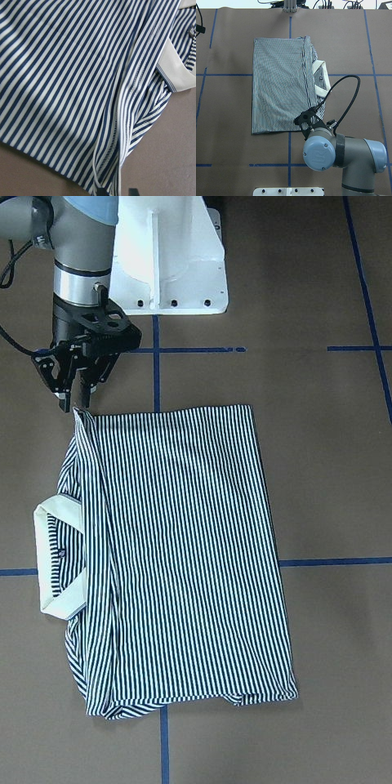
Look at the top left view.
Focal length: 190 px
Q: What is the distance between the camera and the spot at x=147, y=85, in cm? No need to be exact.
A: About 22 centimetres.
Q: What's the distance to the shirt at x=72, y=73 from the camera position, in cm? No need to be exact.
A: 20 centimetres, roughly.
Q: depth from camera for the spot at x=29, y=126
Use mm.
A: Approximately 177 millimetres.
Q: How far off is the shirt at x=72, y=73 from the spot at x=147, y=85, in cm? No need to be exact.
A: roughly 9 centimetres
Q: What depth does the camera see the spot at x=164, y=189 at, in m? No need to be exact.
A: That's 0.21 metres.
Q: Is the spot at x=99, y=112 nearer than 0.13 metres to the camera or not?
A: No
